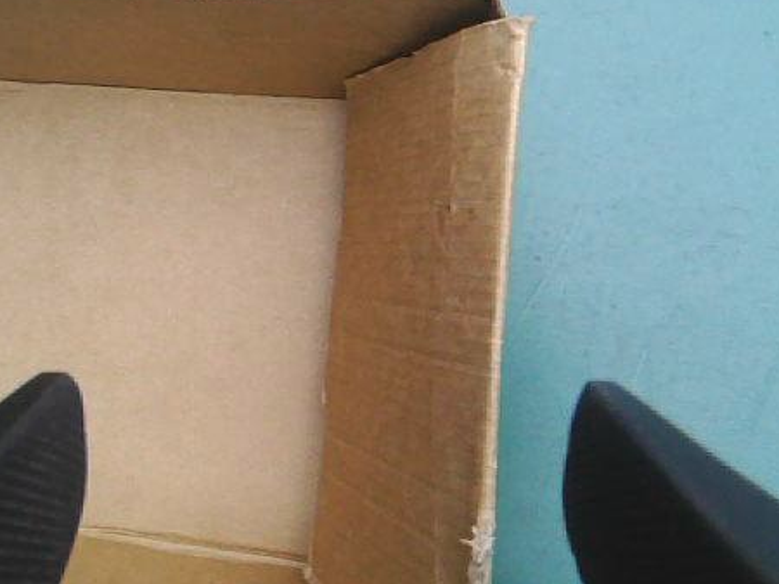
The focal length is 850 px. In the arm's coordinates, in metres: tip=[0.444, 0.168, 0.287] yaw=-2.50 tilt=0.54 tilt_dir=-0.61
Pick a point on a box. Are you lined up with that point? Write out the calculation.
Box: at (212, 201)
Where the gripper would land: (398, 390)
Error right in the picture ≈ -0.079 m
Error up in the picture ≈ 0.066 m
Picture right, in the arm's axes = (cos(yaw), sin(yaw)) = (cos(-2.50), sin(-2.50)) = (-0.801, -0.598)
Picture up, in the arm's axes = (-sin(yaw), cos(yaw)) = (0.598, -0.801)
Move = error right × picture right + error up × picture up = -0.079 × (-0.801, -0.598) + 0.066 × (0.598, -0.801) = (0.103, -0.006) m
New position = tip + move = (0.444, 0.168) + (0.103, -0.006) = (0.547, 0.162) m
Length of the move = √(0.103² + (-0.006)²) = 0.103 m
Lined up (within 0.02 m)? 0.103 ≥ 0.02, so no
